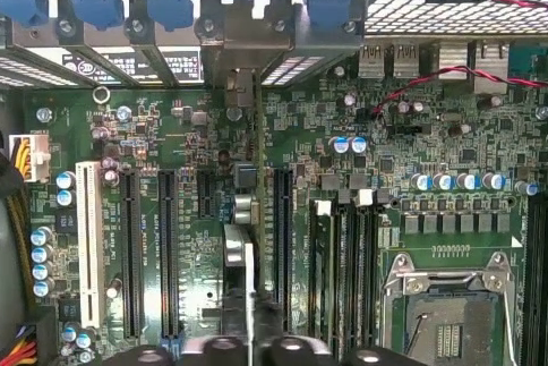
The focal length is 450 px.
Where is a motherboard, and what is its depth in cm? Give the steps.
Position in the image: (388, 214)
Endpoints: (31, 207), (534, 233)
Apparent size = √((534 - 31)² + (233 - 207)²) = 504 px
Physical size ≈ 27.8 cm
Depth = focal length × physical size / apparent size = 450 × 27.8 / 504 = 24.8 cm
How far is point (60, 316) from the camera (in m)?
0.238
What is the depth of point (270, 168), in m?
0.240
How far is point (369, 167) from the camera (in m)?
0.243
